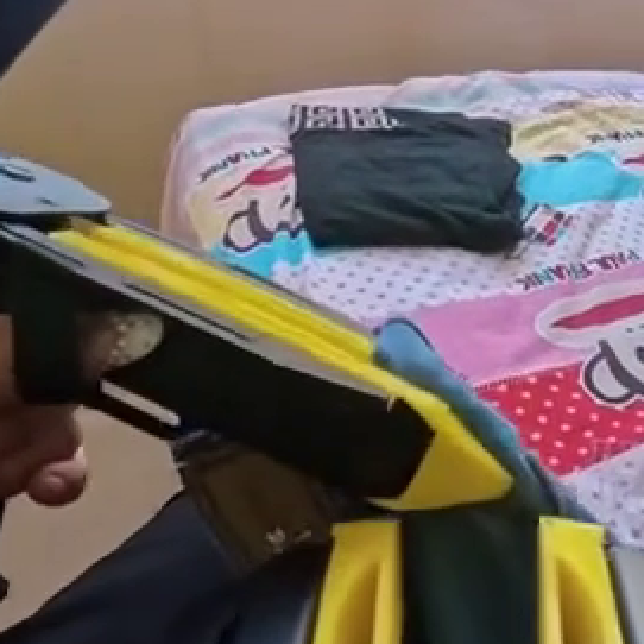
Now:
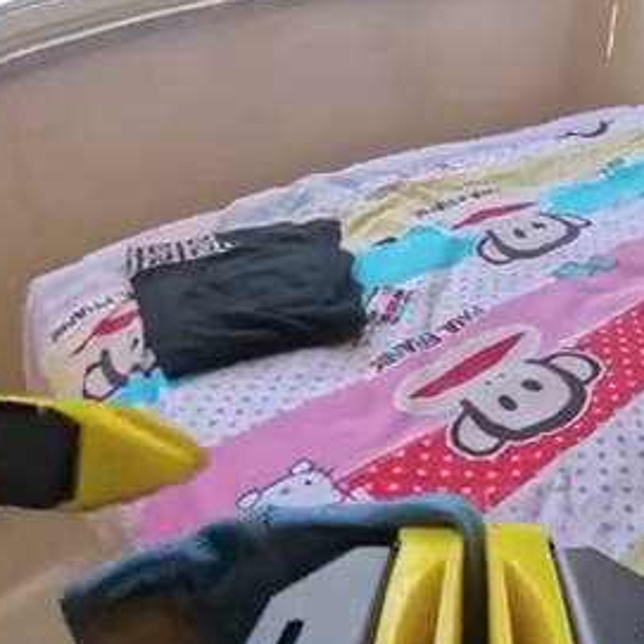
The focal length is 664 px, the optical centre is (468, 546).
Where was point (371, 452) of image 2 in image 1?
[504, 370]
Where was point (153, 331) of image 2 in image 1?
[306, 193]
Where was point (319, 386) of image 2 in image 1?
[464, 289]
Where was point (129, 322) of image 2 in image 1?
[283, 177]
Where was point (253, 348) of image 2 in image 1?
[404, 234]
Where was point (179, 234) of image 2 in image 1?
[347, 100]
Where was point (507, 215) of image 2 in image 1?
out of view
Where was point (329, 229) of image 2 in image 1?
[499, 131]
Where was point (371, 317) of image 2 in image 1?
[528, 233]
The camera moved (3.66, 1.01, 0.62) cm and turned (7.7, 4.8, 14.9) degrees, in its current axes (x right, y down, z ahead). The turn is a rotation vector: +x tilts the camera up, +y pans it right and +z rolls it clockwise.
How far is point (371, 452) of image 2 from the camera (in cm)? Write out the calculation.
In image 1: (504, 370)
Lens distortion: small
With the camera's turn undone = (504, 370) rotated by (-7.7, -4.8, -14.9) degrees = (415, 466)
Parallax in x = 415 − 371 = 44 px
Pixels from centre = 415 − 468 = -53 px
Depth = (focal length × move right − pixels from centre × move ahead) / parallax = (664 × 3.66 − (-53) × 0.62) / 44 = (2430.24 − (-32.86)) / 44 = 2463.1 / 44 = 56.0 cm
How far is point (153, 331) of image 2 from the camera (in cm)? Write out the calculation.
In image 1: (306, 193)
Lens distortion: too large to triangulate
Depth ≈ 66.3 cm
